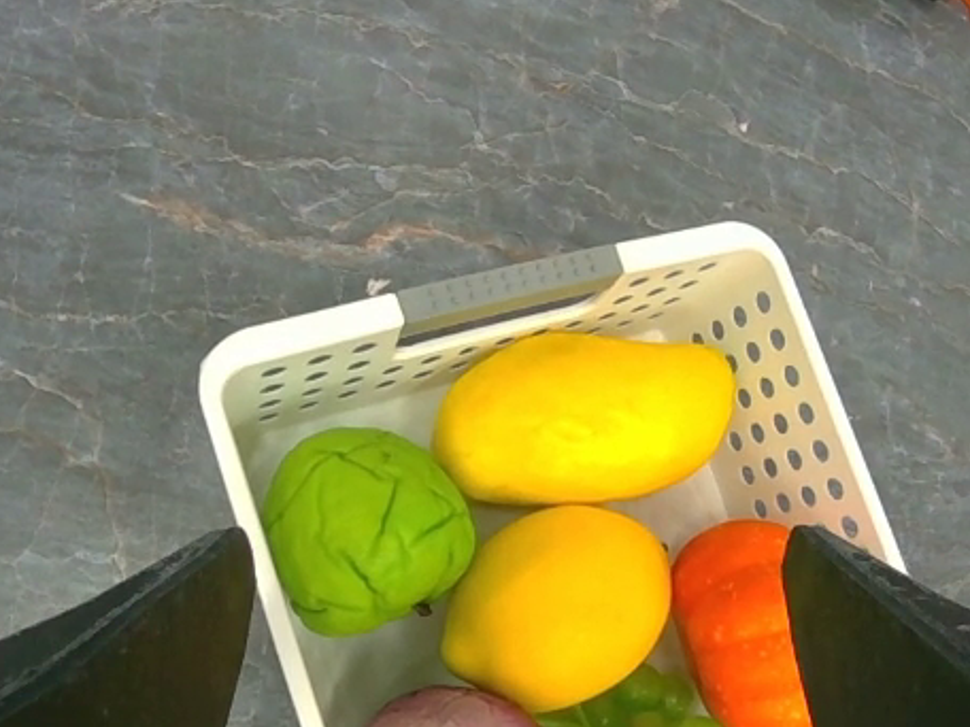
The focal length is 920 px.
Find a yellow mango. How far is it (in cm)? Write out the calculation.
Location: (586, 417)
Edges: (439, 417), (730, 417)
Size in pixels = 730 - 439 = 291 px
Real size ≈ 11.1 cm
Distance from the camera = focal length × real size / size in pixels = 920 × 11.1 / 291 = 35.1 cm
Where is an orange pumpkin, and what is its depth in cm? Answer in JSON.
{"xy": [730, 615], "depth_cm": 30.9}
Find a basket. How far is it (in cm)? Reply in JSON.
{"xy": [354, 364], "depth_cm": 30.3}
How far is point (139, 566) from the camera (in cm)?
32.2
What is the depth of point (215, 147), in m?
0.364
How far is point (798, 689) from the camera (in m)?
0.303
